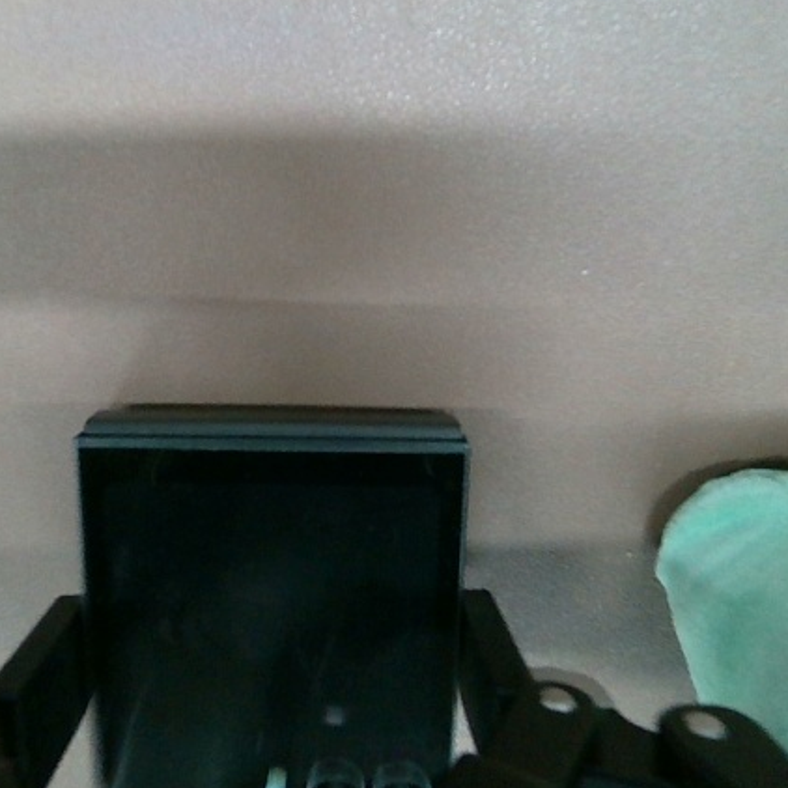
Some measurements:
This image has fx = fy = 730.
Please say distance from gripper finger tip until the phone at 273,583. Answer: Around 3.2 cm, I'd say.
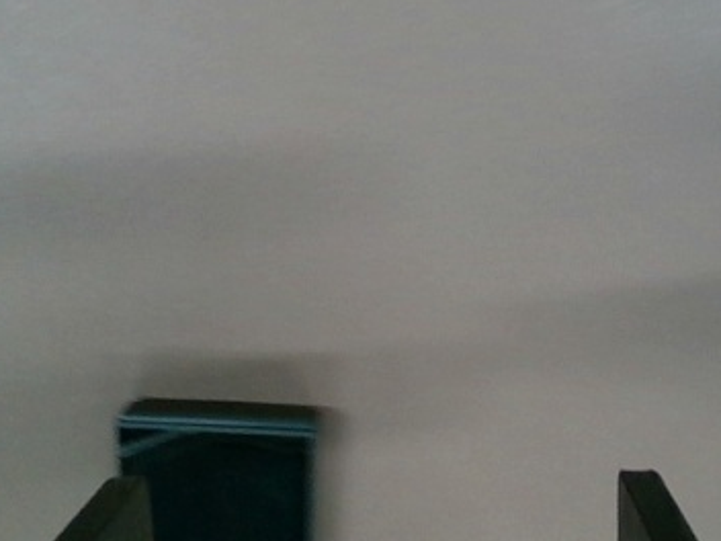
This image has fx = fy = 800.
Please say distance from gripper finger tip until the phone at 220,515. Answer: Around 15.3 cm, I'd say.
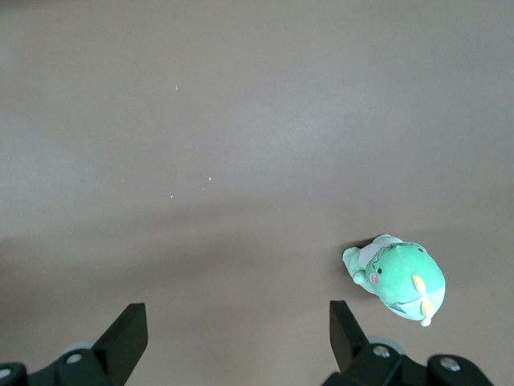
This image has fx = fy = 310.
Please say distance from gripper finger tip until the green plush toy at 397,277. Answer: Around 34.3 cm, I'd say.
